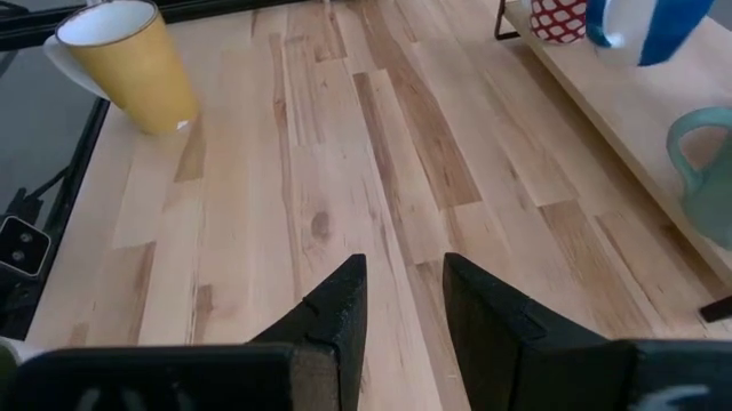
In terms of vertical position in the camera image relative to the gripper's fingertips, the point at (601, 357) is further down.
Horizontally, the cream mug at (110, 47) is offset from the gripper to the left.
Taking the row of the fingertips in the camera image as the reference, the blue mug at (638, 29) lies above it.
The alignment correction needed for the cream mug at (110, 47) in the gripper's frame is 25.5cm to the left and 7.5cm up.
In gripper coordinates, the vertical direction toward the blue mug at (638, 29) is up.
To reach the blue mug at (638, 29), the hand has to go right.
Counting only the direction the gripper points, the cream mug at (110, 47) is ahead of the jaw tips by 27.4cm.
